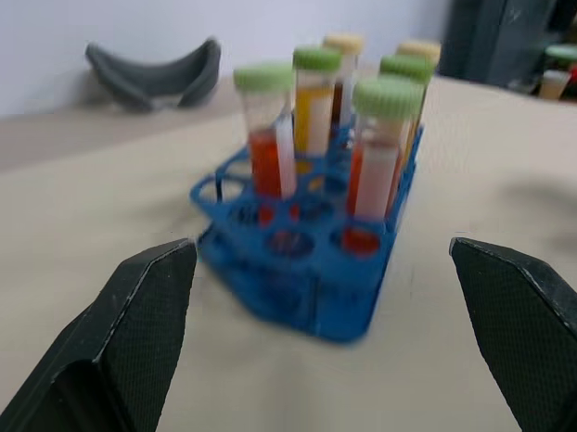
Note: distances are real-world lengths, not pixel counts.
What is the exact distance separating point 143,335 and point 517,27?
1164 millimetres

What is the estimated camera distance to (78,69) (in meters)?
0.514

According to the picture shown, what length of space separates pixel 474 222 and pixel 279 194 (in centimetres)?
16.0

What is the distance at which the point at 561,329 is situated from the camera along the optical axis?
0.061 m

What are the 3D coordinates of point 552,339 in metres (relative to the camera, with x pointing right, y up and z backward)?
(0.047, -0.022, -0.063)

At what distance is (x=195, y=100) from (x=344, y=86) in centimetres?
27.7

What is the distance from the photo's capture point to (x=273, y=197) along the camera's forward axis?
0.781 ft

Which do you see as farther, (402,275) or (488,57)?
(488,57)

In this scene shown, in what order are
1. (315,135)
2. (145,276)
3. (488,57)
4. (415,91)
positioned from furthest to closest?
(488,57) > (315,135) > (415,91) > (145,276)

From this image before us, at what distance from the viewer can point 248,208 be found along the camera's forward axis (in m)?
0.233

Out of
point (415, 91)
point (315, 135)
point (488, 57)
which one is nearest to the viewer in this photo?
point (415, 91)

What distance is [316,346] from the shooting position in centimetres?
18.9

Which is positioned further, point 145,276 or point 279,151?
point 279,151

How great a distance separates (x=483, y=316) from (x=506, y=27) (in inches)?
41.91

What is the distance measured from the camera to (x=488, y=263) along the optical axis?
0.269 feet

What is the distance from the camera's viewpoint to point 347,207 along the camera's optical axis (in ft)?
0.739

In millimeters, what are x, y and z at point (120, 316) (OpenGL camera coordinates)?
(-29, -17, -62)

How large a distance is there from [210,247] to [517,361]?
19.9cm

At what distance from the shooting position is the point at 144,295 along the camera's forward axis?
6.9cm

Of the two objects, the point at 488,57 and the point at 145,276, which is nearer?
the point at 145,276

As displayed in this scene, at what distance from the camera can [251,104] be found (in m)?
0.207

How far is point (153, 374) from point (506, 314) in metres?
0.073

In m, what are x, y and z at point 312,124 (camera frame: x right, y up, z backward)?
(0.018, 0.069, -0.276)
